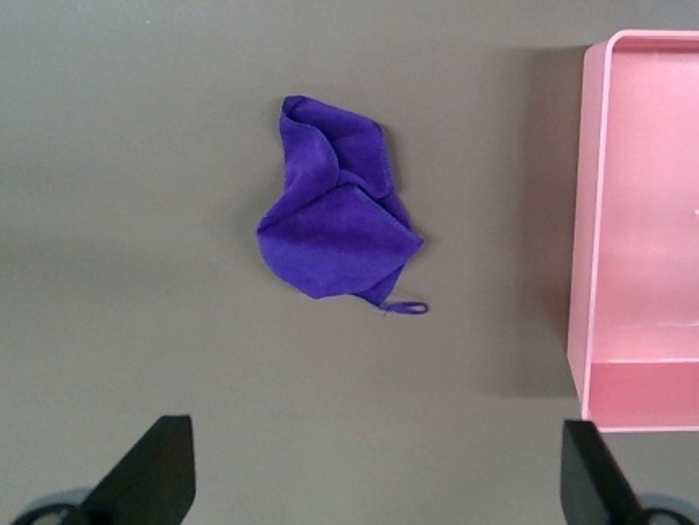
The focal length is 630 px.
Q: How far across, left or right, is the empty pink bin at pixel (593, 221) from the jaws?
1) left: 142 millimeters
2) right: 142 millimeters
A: 2) right: 142 millimeters
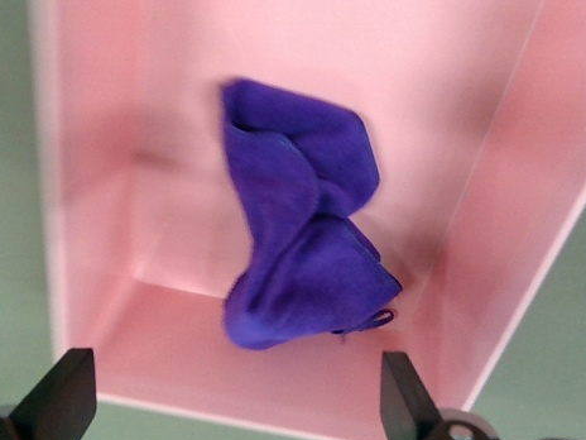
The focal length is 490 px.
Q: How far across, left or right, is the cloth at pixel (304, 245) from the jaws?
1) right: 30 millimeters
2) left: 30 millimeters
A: 1) right: 30 millimeters
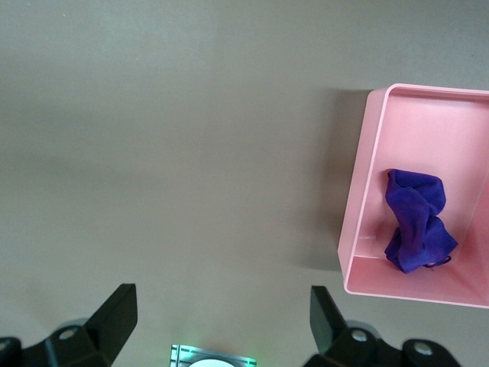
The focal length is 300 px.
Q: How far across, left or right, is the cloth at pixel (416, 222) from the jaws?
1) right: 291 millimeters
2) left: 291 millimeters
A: 1) right: 291 millimeters
